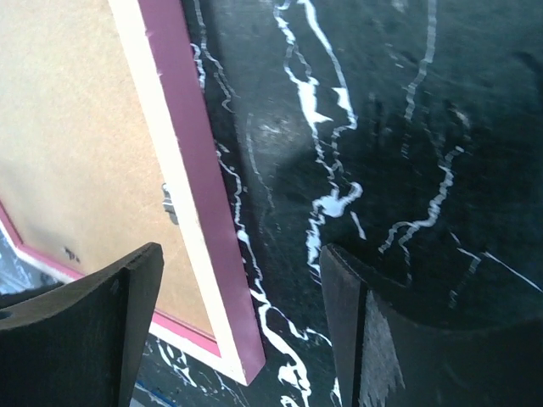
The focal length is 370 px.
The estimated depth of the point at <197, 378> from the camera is 30.8 cm.
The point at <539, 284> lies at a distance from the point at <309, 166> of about 8.1 cm.
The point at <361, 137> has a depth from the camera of 12.2 cm.
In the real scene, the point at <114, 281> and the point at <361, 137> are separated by 8.7 cm, point to point.
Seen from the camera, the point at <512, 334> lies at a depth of 4.5 cm.
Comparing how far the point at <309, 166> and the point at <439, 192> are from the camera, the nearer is the point at <439, 192>.
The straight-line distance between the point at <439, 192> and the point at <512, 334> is 7.7 cm.
